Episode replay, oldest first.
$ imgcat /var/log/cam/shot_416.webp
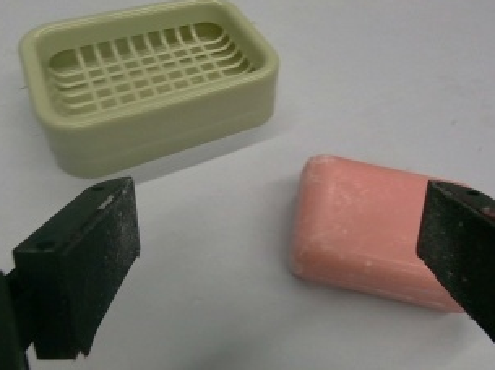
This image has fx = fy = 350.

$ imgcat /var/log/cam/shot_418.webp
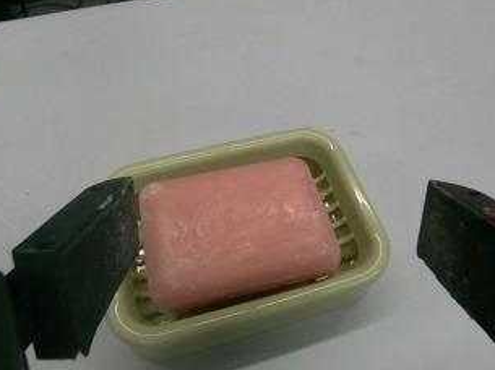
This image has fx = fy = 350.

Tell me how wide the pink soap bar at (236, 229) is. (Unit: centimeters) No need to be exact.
5cm

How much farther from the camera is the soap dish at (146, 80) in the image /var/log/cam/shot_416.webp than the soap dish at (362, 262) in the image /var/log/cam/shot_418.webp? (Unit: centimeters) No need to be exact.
4cm

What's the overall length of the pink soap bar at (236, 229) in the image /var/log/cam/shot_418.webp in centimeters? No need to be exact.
7cm

